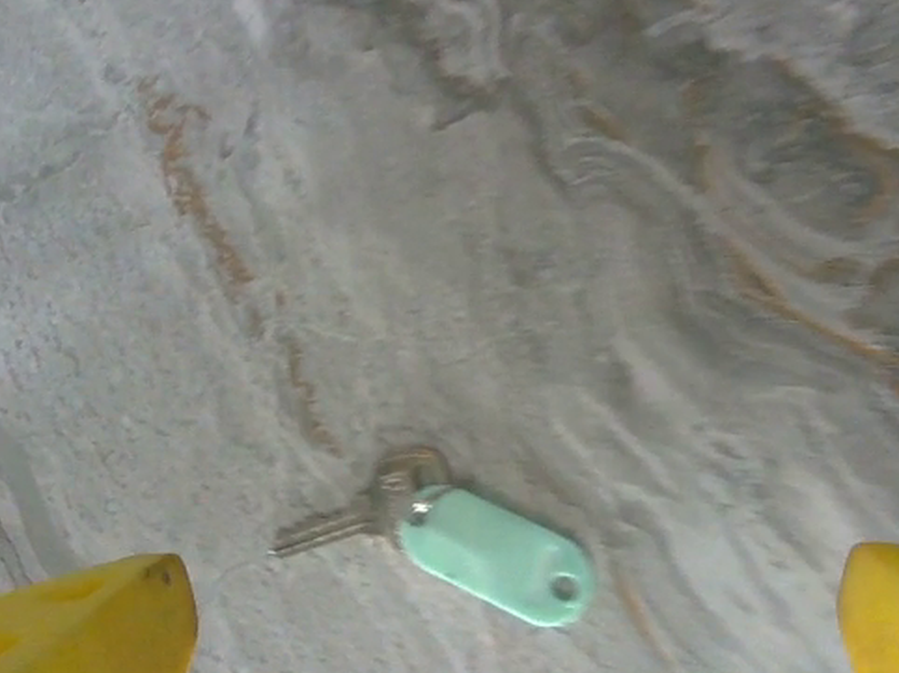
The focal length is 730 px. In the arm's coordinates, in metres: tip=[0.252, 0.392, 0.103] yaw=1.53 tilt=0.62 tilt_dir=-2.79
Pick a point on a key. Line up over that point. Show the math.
Key: pixel (480, 549)
Going straight down, the gripper lands at: (609, 499)
Gap right in the image ≈ -0.031 m
Gap up in the image ≈ -0.011 m
Image right, in the arm's axes = (cos(yaw), sin(yaw)) = (cos(1.53), sin(1.53)) = (0.041, 0.999)
Image up, in the arm's axes = (-sin(yaw), cos(yaw)) = (-0.999, 0.041)
Move = gap right × image right + gap up × image up = -0.031 × (0.041, 0.999) + (-0.011) × (-0.999, 0.041) = (0.010, -0.031) m
Target = tip + move = (0.252, 0.392) + (0.010, -0.031) = (0.262, 0.361) m
Distance to move = √(0.010² + (-0.031)²) = 0.033 m
Lined up to begin with (within 0.02 m)? 0.033 ≥ 0.02, so no
